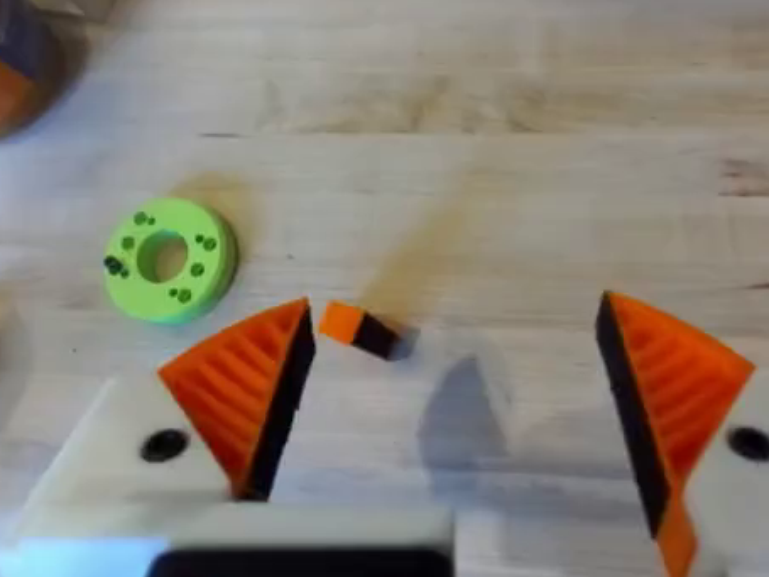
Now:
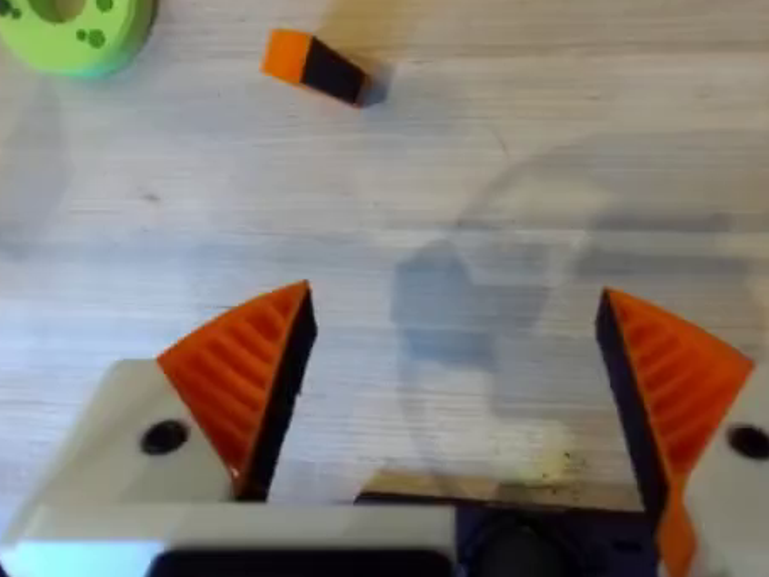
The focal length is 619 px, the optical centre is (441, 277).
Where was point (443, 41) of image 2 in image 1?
[460, 313]
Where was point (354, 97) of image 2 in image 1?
[386, 352]
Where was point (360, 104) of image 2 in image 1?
[391, 358]
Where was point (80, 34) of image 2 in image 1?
[172, 292]
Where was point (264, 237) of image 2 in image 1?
[293, 468]
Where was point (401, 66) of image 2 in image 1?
[425, 330]
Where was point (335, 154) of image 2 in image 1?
[364, 399]
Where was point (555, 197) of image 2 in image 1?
[551, 446]
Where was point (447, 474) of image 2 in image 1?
out of view
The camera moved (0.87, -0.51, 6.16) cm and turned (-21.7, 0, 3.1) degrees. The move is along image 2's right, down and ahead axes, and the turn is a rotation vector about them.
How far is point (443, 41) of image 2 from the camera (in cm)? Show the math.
Match in image 1: (460, 313)
Lens distortion: small
Corrected for the turn = (460, 313) rotated by (21.7, 0, -3.1) degrees = (456, 70)
Disparity in y = 70 - 41 = 29 px
Pixels from centre = 70 - 277 = -207 px
Depth = (focal length * move down - pixels from centre * move ahead) / disparity = (619 * (-0.51) - (-207) * 6.16) / 29 = (-315.69 - (-1275.12)) / 29 = 959.43 / 29 = 33.1 cm
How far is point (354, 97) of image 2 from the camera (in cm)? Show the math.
Match in image 1: (386, 352)
Lens distortion: small
Corrected for the turn = (386, 352) rotated by (21.7, 0, -3.1) degrees = (382, 117)
Disparity in x = 382 - 354 = 28 px
Pixels from centre = 382 - 441 = -59 px
Depth = (focal length * move right - pixels from centre * move ahead) / disparity = (619 * 0.87 - (-59) * 6.16) / 28 = (538.53 - (-363.44)) / 28 = 901.97 / 28 = 32.2 cm
